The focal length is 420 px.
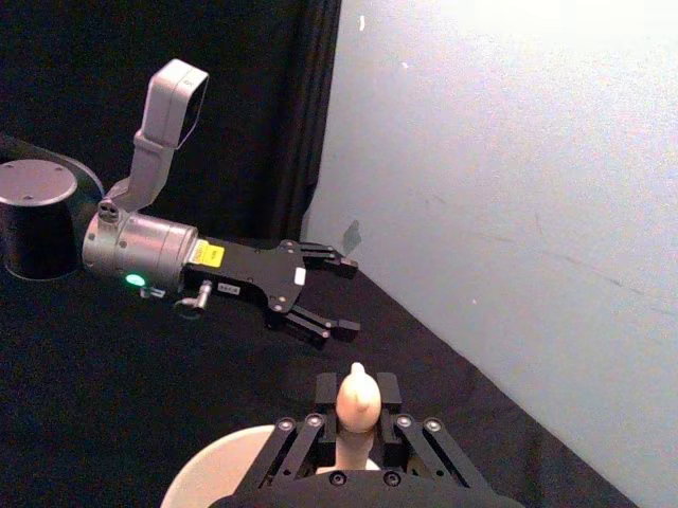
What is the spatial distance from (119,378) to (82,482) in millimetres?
113

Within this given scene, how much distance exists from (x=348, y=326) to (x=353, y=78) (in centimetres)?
65.8

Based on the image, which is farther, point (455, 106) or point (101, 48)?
point (101, 48)

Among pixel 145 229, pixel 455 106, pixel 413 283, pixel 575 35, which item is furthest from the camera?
pixel 413 283

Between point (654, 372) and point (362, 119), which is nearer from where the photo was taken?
point (654, 372)

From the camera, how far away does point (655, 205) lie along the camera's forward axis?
0.370 metres

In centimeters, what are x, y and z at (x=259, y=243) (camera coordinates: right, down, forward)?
(-15.7, -2.1, 84.6)

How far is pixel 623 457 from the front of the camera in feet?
1.272

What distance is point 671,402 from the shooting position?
0.356 metres

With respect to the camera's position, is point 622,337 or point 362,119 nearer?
point 622,337

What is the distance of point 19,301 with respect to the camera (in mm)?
464

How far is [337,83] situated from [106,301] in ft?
2.139

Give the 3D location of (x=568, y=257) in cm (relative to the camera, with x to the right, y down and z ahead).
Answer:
(24.6, 0.4, 44.0)

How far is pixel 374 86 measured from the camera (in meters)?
0.777

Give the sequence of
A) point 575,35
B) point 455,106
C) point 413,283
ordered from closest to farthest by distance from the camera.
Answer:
point 575,35 < point 455,106 < point 413,283

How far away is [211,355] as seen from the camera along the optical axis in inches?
17.76

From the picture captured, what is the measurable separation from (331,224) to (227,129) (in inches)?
12.26

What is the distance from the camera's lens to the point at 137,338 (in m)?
0.451

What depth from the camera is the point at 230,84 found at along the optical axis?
888 millimetres

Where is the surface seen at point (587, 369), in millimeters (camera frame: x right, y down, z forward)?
(254, 117, 420)

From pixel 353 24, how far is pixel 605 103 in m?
0.592

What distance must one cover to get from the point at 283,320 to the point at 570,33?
1.393 ft

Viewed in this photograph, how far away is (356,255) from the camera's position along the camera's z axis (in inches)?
32.28
